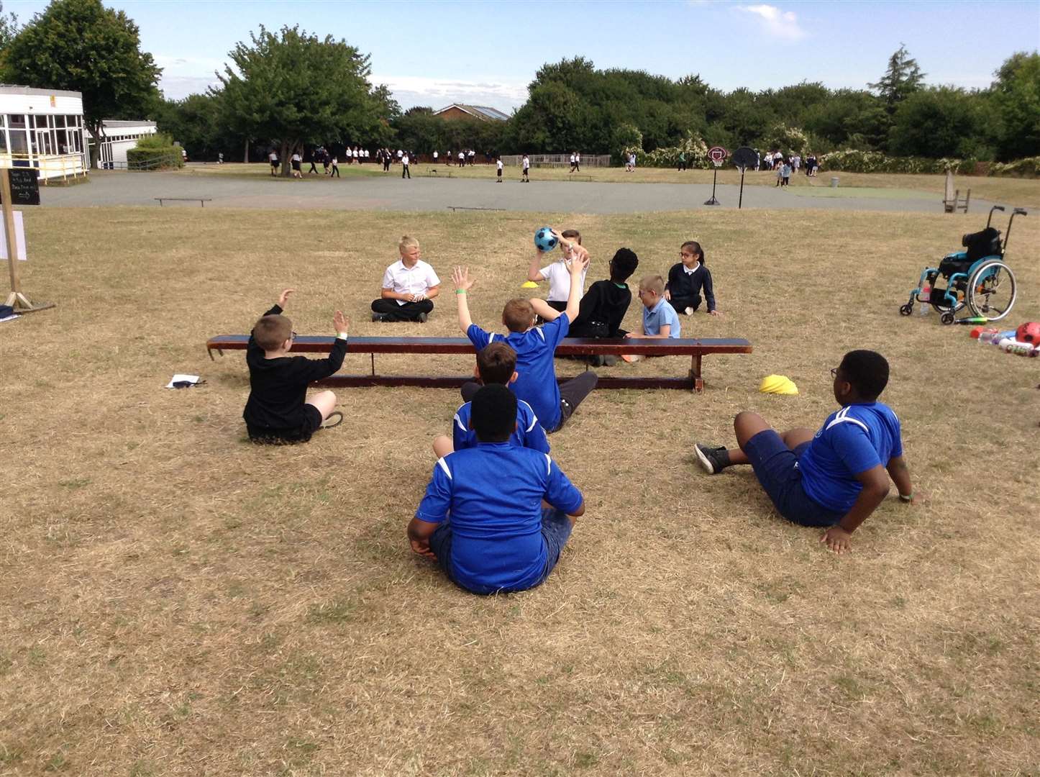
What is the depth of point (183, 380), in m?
7.590
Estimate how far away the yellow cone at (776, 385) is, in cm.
765.2
